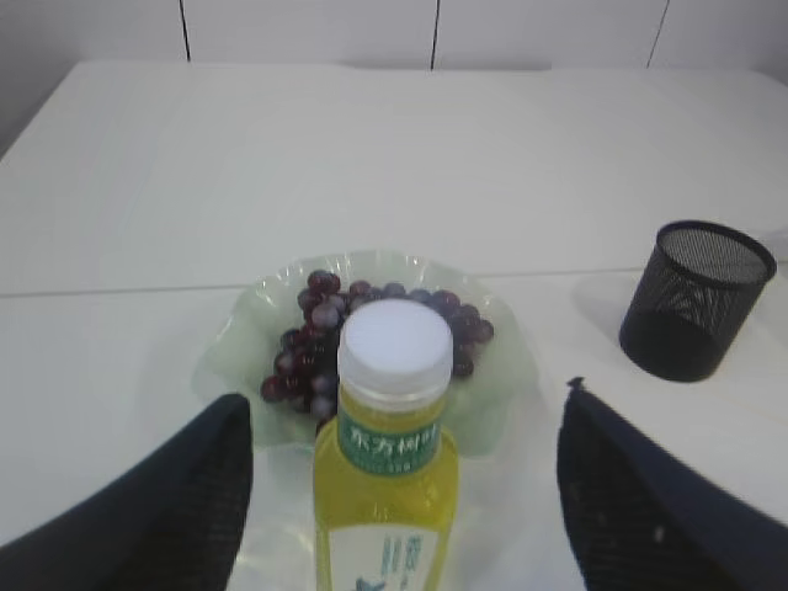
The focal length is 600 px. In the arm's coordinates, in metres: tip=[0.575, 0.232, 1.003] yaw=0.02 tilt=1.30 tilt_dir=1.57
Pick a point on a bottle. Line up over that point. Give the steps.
Bottle: at (387, 473)
Going straight down, the gripper lands: below the image
Gap right in the image ≈ 0.003 m
Gap up in the image ≈ 0.061 m
Image right, in the arm's axes = (cos(yaw), sin(yaw)) = (cos(0.02), sin(0.02)) = (1.000, 0.020)
Image up, in the arm's axes = (-sin(yaw), cos(yaw)) = (-0.020, 1.000)
Move = gap right * image right + gap up * image up = 0.003 * (1.000, 0.020) + 0.061 * (-0.020, 1.000) = (0.002, 0.061) m
Target = tip + move = (0.575, 0.232) + (0.002, 0.061) = (0.577, 0.293) m
Length of the move = sqrt(0.002^2 + 0.061^2) = 0.061 m
Lined up to begin with (within 0.02 m)? 0.061 >= 0.02, so no
